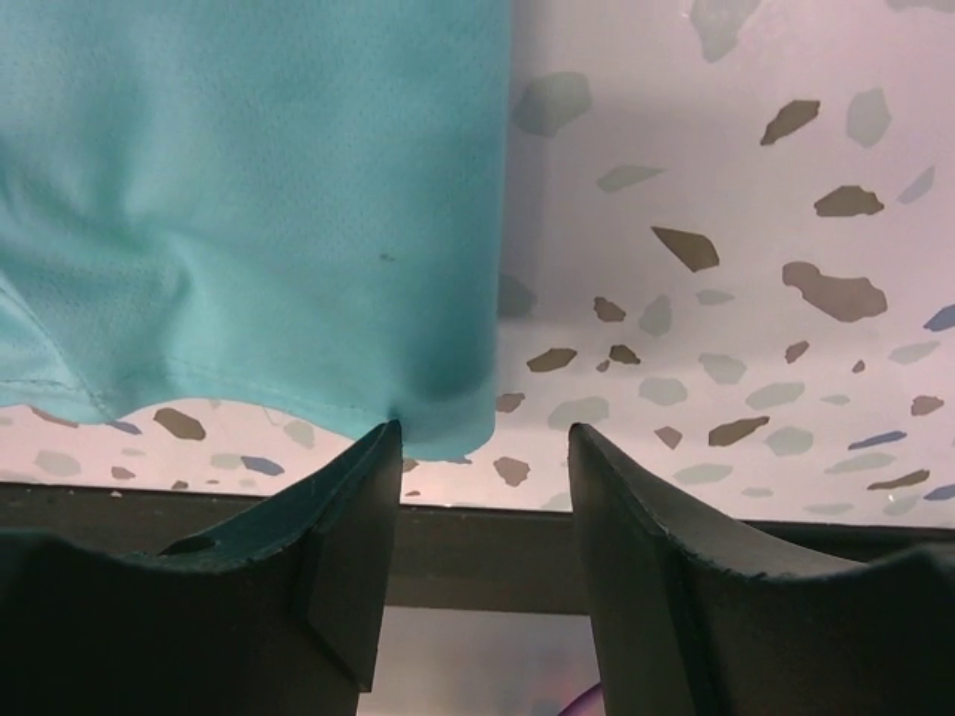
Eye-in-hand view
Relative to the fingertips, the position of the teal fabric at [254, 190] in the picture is higher.
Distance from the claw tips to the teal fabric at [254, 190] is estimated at 7.8 cm.
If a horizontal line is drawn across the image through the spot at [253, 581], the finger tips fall above it.
